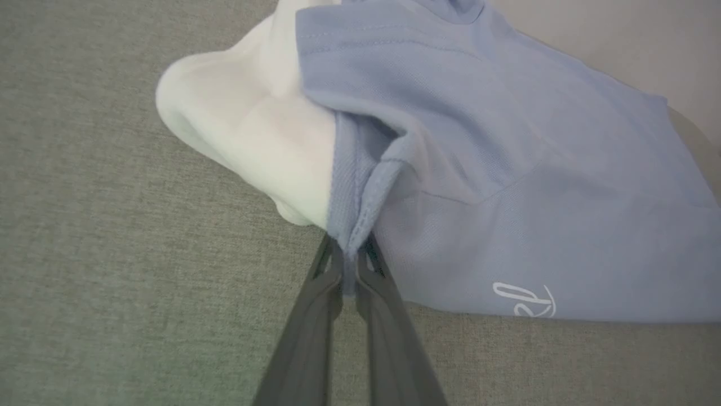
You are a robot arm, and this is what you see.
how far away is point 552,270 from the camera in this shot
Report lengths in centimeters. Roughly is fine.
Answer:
Close to 16 cm.
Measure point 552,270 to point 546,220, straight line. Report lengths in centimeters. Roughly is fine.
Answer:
3 cm or so.
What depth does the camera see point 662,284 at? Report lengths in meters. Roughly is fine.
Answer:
0.18 m from the camera.
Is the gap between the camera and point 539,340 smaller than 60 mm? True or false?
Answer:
false
